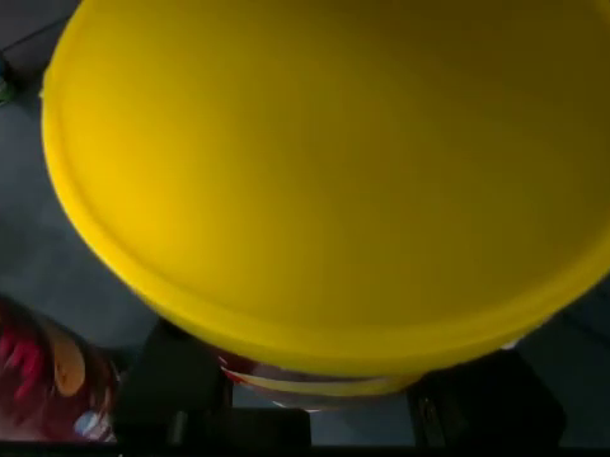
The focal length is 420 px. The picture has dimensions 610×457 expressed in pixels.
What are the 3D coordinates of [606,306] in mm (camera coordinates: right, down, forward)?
(181, 47, 265)

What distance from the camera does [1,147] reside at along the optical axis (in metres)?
0.372

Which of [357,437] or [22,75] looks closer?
[357,437]

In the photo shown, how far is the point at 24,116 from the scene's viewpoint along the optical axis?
395mm

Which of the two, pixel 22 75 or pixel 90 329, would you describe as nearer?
pixel 90 329

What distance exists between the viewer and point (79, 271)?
0.994 feet

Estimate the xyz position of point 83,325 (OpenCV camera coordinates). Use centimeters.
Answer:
(-15.4, 6.8, 28.0)

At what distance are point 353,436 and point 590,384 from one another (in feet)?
0.495

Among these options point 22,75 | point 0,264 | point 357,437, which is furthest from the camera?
point 22,75

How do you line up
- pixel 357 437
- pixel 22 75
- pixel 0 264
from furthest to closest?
pixel 22 75
pixel 0 264
pixel 357 437

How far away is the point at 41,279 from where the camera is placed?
298mm

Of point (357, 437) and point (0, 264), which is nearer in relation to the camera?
point (357, 437)

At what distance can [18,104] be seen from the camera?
40.4cm

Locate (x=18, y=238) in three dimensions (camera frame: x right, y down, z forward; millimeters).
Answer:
(-228, 8, 318)

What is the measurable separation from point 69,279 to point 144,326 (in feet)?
0.241

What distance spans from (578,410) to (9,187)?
17.78 inches

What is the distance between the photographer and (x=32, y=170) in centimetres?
35.6

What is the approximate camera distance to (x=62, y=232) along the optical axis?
0.321 m

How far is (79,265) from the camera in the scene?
1.001 ft

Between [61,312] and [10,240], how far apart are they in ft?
0.283

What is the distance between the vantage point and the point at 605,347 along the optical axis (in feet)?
0.928

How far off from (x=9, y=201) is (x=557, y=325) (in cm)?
42.9

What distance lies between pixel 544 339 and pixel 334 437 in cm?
15.3
